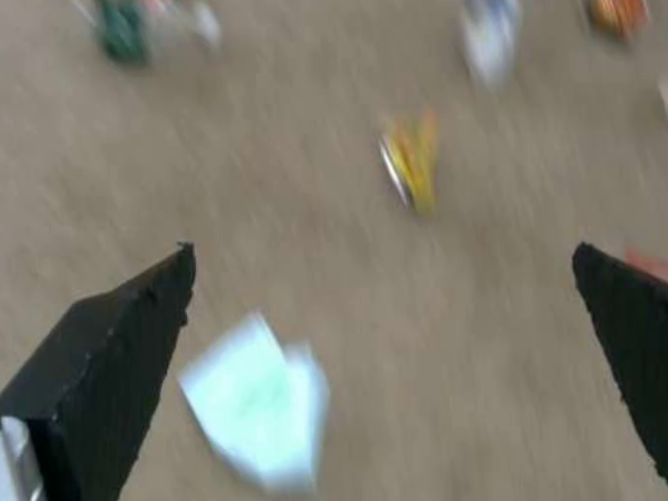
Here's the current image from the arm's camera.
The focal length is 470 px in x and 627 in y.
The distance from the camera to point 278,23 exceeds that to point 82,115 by one hundred twenty-seven millimetres.
